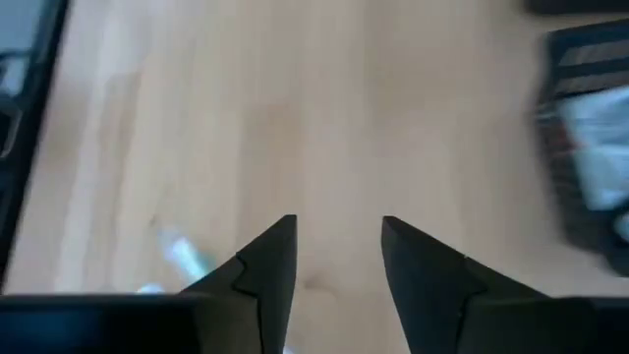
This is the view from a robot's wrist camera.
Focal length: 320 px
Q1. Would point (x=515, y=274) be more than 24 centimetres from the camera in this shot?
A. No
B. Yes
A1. A. No

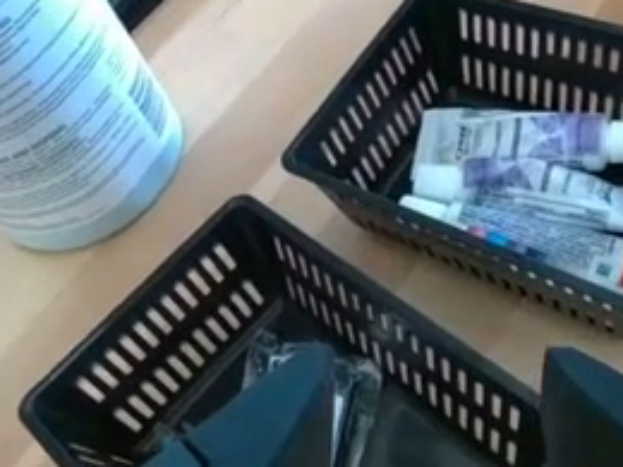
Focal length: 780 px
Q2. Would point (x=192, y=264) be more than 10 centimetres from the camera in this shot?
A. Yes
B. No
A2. A. Yes

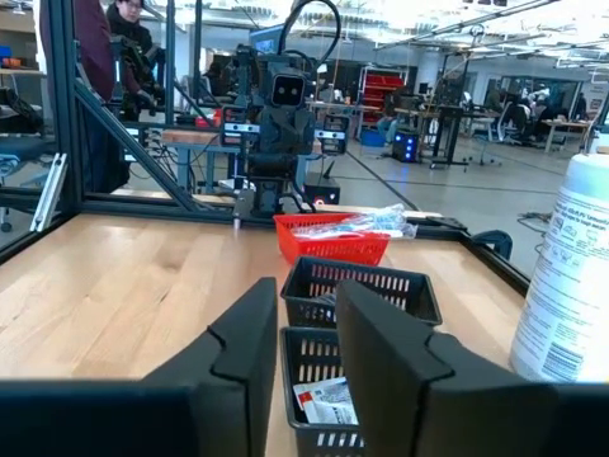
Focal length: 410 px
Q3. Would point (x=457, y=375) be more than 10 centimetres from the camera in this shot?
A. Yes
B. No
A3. B. No

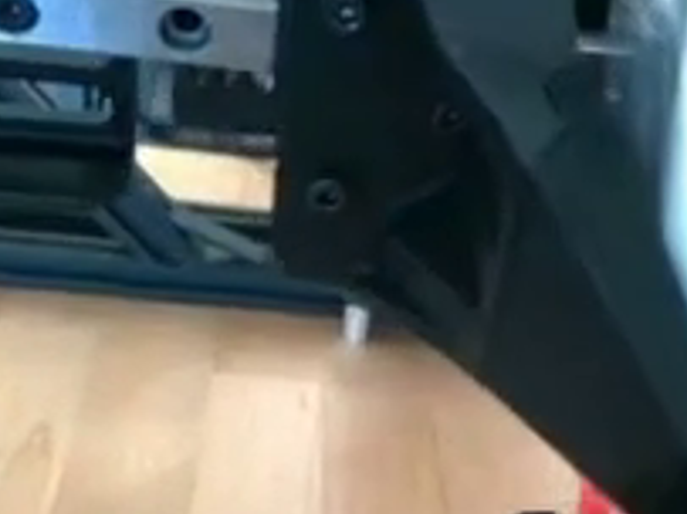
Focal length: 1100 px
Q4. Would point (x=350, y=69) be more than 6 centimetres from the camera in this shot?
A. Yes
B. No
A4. A. Yes

